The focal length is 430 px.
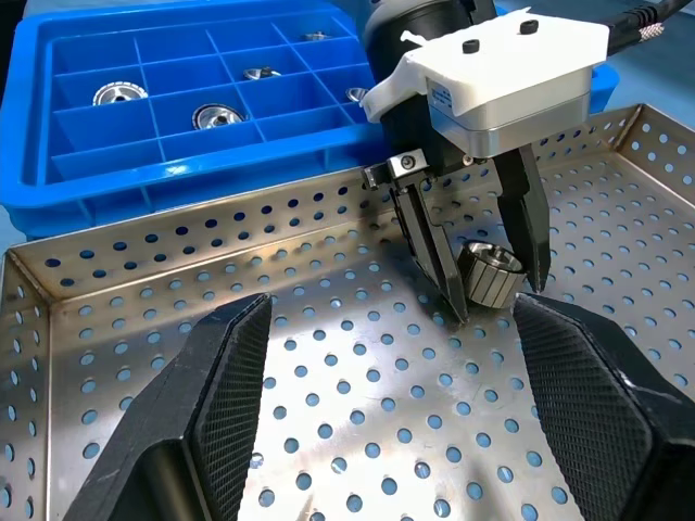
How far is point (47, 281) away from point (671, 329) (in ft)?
1.007

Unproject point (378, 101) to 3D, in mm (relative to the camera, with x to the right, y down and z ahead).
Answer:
(16, -71, 186)

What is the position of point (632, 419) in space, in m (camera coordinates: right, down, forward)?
(0.042, 0.023, 0.061)

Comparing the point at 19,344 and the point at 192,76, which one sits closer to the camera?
the point at 19,344

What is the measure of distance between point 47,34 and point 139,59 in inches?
2.47

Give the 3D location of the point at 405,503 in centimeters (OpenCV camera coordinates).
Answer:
(2.4, 8.9, 15.9)

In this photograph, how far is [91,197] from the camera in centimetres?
18.1

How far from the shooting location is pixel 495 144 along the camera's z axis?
122 millimetres

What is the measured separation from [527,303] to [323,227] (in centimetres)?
16.7

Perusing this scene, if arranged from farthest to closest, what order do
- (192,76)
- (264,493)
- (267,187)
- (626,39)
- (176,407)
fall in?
1. (192,76)
2. (267,187)
3. (264,493)
4. (626,39)
5. (176,407)

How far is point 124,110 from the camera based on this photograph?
0.269 m

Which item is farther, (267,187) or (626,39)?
(267,187)

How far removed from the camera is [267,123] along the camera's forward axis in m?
0.261

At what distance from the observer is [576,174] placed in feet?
0.984

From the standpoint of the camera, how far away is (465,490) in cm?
16.2

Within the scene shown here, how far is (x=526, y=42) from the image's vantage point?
0.119m

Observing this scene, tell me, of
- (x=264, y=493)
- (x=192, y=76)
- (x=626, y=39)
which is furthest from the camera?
(x=192, y=76)

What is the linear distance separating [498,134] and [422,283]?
11.9 cm

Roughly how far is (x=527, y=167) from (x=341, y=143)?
8.9cm

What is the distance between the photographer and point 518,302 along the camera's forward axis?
0.326 ft

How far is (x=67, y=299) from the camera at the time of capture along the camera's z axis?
21.1cm

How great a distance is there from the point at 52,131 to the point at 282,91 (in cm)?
14.8

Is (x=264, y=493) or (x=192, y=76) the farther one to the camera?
(x=192, y=76)
